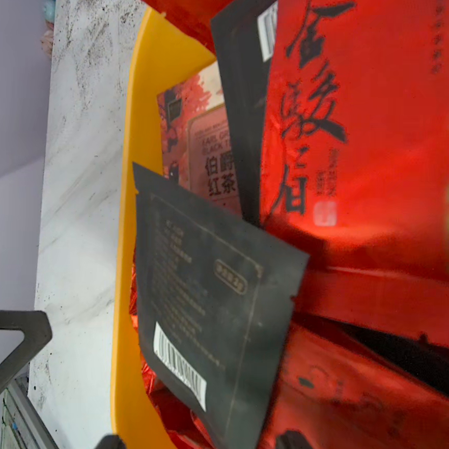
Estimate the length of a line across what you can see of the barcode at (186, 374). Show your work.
True size ≈ 3.4 cm
Endpoints: (154, 335), (205, 397)
Apparent size = √((205 − 154)² + (397 − 335)²) = 80 px
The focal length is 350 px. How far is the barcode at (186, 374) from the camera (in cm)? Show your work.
Distance from the camera = focal length × true size ÷ apparent size = 350 × 3.4 ÷ 80 = 14.9 cm
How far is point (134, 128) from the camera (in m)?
0.179
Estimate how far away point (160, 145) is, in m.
0.183
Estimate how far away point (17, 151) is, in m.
0.548
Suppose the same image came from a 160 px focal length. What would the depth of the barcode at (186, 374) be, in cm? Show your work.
Distance from the camera = focal length × true size ÷ apparent size = 160 × 3.4 ÷ 80 = 6.8 cm
